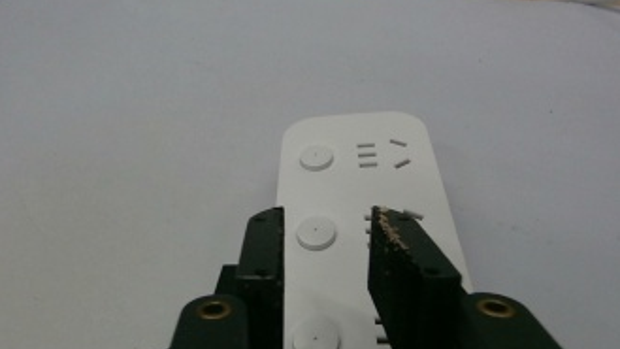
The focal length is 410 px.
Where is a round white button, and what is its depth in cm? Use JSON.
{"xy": [315, 232], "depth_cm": 15.1}
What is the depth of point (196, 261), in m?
0.189
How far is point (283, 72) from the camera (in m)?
0.288
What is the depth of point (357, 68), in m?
0.279
